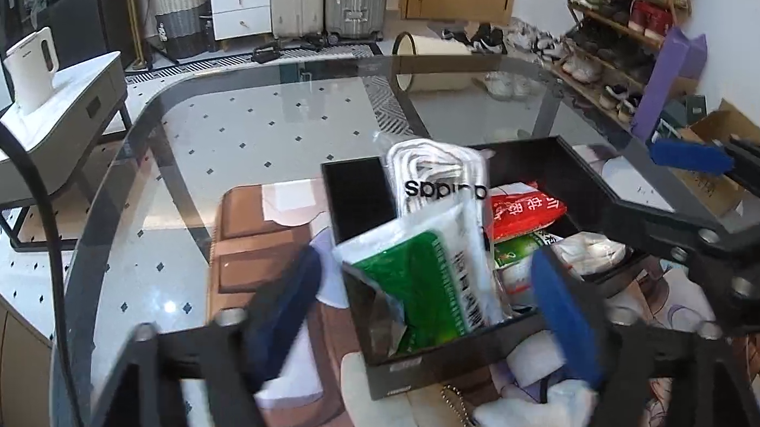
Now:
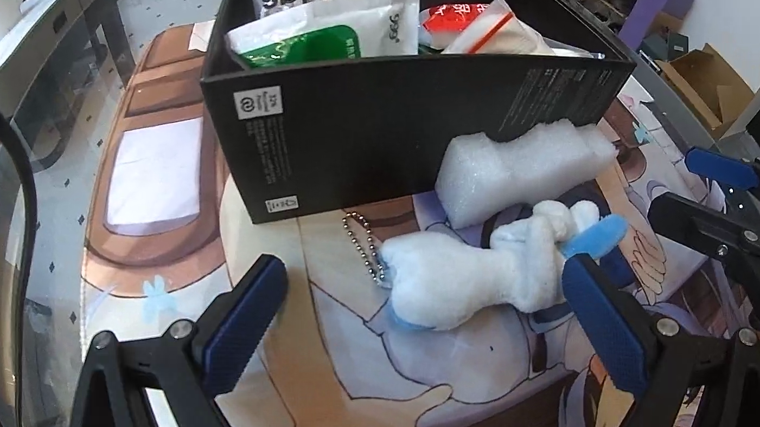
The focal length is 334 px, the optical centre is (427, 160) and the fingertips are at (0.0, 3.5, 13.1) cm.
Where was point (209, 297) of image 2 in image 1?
out of view
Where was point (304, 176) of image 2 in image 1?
[416, 374]
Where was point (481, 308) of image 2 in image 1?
out of view
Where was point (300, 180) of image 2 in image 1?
[413, 376]
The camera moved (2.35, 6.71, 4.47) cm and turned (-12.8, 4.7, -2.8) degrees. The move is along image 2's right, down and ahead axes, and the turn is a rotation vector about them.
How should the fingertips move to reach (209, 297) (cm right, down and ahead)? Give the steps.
Same point in image 1: out of view, so can't triangulate
Estimated depth ≈ 9.9 cm
Right of the camera ≈ -8.3 cm
Down from the camera ≈ 5.2 cm
Offset = (right, down, depth) - fingertips = (-8.3, 5.2, 9.9) - (0.0, 3.5, 13.1) = (-8.3, 1.7, -3.2) cm
Would the fingertips close on that exact spot? no
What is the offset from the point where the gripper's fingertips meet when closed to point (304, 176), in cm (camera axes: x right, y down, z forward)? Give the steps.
Same point in image 1: (416, 374)
Lens distortion: too large to triangulate
Estimated depth ≈ 11.1 cm
Right of the camera ≈ -4.3 cm
Down from the camera ≈ 0.6 cm
Offset = (right, down, depth) - fingertips = (-4.3, 0.6, 11.1) - (0.0, 3.5, 13.1) = (-4.3, -2.9, -2.0) cm
Would the fingertips close on that exact spot? no
